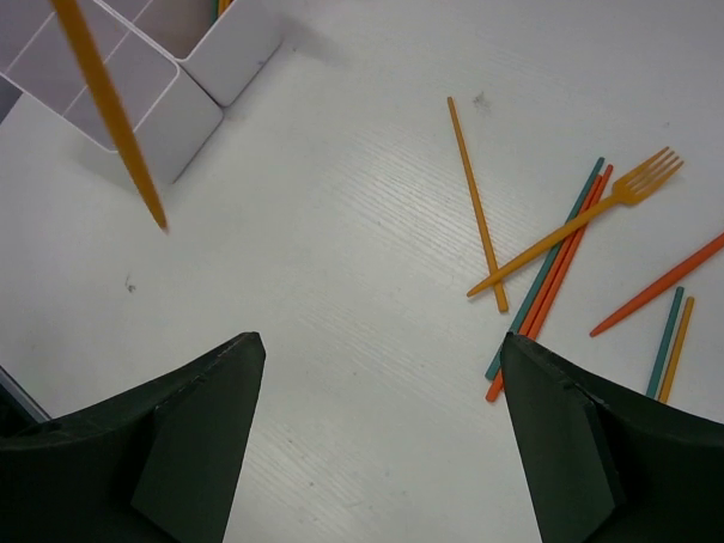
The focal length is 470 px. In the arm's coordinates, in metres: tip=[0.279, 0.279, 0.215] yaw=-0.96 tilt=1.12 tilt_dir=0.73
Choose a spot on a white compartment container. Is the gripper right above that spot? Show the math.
White compartment container: pixel (174, 117)
Where the gripper would land: (450, 376)
Offset right in the image ≈ -0.223 m
Offset up in the image ≈ 0.220 m
Image right, in the arm's axes = (cos(yaw), sin(yaw)) = (cos(-0.96), sin(-0.96)) = (0.574, -0.819)
Image up, in the arm's axes = (-sin(yaw), cos(yaw)) = (0.819, 0.574)
Move = offset right × image right + offset up × image up = -0.223 × (0.574, -0.819) + 0.220 × (0.819, 0.574) = (0.052, 0.309) m
Target = tip + move = (0.279, 0.279) + (0.052, 0.309) = (0.331, 0.588) m
Distance to move = √(0.052² + 0.309²) = 0.313 m
Lined up (within 0.02 m)? 0.313 ≥ 0.02, so no
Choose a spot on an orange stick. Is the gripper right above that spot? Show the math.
Orange stick: pixel (600, 184)
Where the gripper would land: (450, 376)
Offset right in the image ≈ 0.117 m
Offset up in the image ≈ 0.138 m
Image right, in the arm's axes = (cos(yaw), sin(yaw)) = (cos(-0.96), sin(-0.96)) = (0.574, -0.819)
Image up, in the arm's axes = (-sin(yaw), cos(yaw)) = (0.819, 0.574)
Move = offset right × image right + offset up × image up = 0.117 × (0.574, -0.819) + 0.138 × (0.819, 0.574) = (0.180, -0.017) m
Target = tip + move = (0.279, 0.279) + (0.180, -0.017) = (0.459, 0.262) m
Distance to move = √(0.180² + (-0.017)²) = 0.181 m
Lined up (within 0.02 m)? 0.181 ≥ 0.02, so no
